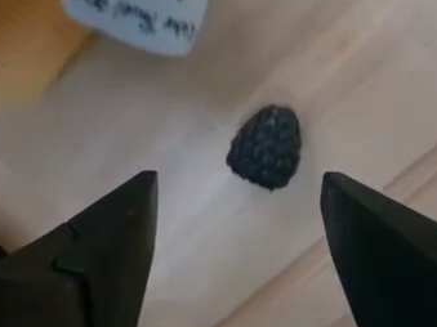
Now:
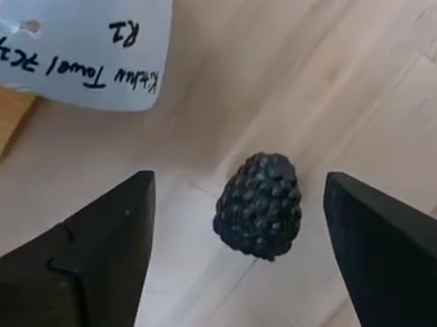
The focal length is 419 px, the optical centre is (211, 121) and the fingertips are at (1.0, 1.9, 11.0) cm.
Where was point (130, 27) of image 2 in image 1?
out of view
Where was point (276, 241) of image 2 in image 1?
[279, 174]
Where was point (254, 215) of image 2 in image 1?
[263, 152]
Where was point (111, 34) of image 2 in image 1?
out of view
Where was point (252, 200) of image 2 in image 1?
[262, 140]
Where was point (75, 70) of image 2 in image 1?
[135, 14]
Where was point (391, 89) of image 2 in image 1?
[388, 64]
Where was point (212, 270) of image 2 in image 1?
[221, 194]
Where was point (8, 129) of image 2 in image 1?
[62, 56]
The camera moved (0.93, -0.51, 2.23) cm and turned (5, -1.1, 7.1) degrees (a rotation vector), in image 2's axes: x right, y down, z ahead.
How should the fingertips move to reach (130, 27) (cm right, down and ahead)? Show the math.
In image 1: out of view, so can't triangulate
Depth ≈ 9.7 cm
Right of the camera = (x - centre x) * depth / focal length = (130 - 211) * 9.7 / 419 = -1.9 cm
Down from the camera = (y - centre y) * depth / focal length = (27 - 121) * 9.7 / 419 = -2.2 cm
From the fingertips = (right, down, depth) - fingertips = (-1.9, -2.2, 9.7) - (1.0, 1.9, 11.0) = (-2.9, -4.1, -1.3) cm
If I closed now, would that point be between the fingertips? no
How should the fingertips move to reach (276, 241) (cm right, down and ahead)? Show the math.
In image 1: (279, 174)
Lens distortion: small
With the camera's turn undone = (279, 174) rotated by (-5, 1.1, -7.1) degrees = (297, 202)
Parallax in y = 202 - 241 = -39 px
Pixels from centre = 202 - 121 = 81 px
Depth = (focal length * move down - pixels from centre * move ahead) / parallax = (419 * (-0.51) - 81 * 2.23) / (-39) = (-213.69 - 180.63) / (-39) = -394.32 / (-39) = 10.1 cm
Right of the camera = (x - centre x) * depth / focal length = (276 - 211) * 10.1 / 419 = 1.6 cm
Down from the camera = (y - centre y) * depth / focal length = (241 - 121) * 10.1 / 419 = 2.9 cm
From the fingertips = (right, down, depth) - fingertips = (1.6, 2.9, 10.1) - (1.0, 1.9, 11.0) = (0.6, 1.0, -0.9) cm
If I closed now, would that point be between the fingertips? yes
